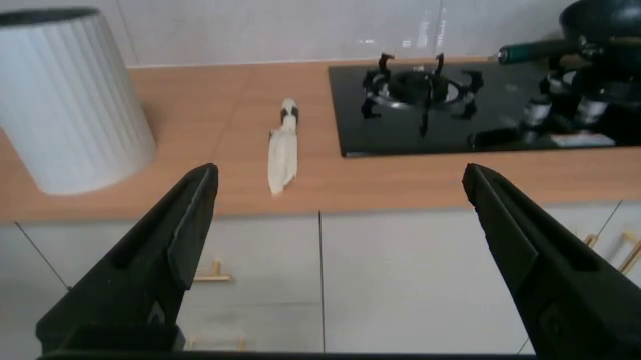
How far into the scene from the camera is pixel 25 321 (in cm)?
54.3

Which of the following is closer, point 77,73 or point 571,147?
point 77,73

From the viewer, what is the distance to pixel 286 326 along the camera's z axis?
56.9cm

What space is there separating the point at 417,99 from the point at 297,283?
367 millimetres

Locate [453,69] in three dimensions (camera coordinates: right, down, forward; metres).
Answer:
(0.287, -0.240, 0.702)

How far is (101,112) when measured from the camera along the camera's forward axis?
383 mm

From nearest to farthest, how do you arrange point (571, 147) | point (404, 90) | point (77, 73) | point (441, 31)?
point (77, 73) → point (571, 147) → point (404, 90) → point (441, 31)

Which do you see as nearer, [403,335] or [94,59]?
[94,59]

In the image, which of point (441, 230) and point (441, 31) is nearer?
point (441, 230)

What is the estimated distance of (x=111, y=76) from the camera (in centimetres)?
38.8

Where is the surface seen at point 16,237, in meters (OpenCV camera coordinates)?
(-0.376, 0.070, 0.401)

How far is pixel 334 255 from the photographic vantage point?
0.445m

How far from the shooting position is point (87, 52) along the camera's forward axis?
1.169 ft

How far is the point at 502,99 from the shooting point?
1.900ft

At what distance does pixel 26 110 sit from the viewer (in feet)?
1.077

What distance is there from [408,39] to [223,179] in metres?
0.615

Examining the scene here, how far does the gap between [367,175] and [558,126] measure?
0.319 metres

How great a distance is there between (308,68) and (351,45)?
0.126 m

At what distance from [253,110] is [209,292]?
1.037ft

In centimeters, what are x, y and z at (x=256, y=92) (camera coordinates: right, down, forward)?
(-12.8, -17.9, 66.2)

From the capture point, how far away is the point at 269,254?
0.438 m

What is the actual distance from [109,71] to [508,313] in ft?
2.374

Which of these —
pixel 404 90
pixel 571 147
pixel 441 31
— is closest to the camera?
pixel 571 147
